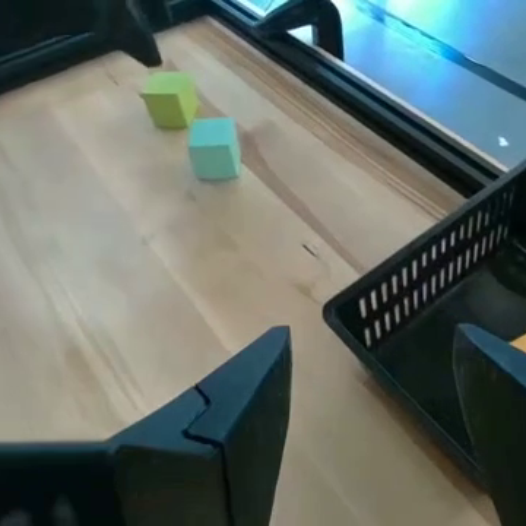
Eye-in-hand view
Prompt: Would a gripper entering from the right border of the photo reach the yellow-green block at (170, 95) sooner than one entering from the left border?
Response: no

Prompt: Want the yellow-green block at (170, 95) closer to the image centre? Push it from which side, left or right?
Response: left

